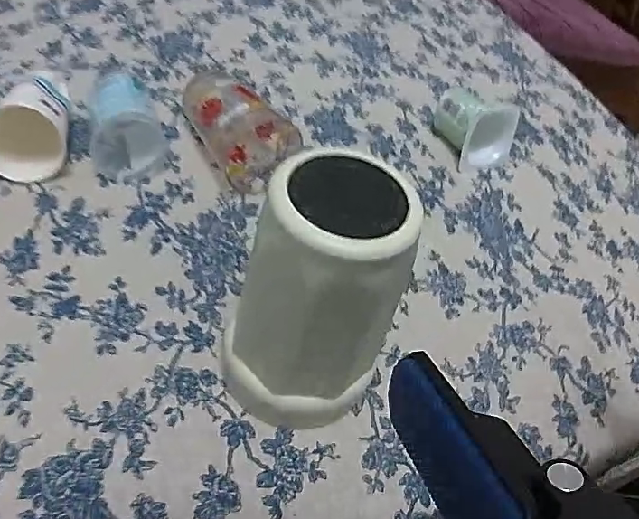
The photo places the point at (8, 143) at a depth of 36.4 centimetres.
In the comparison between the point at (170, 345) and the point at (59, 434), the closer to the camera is the point at (59, 434).
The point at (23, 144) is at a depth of 36.8 centimetres.
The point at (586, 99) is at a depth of 67.5 centimetres.
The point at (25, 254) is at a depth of 34.0 centimetres.
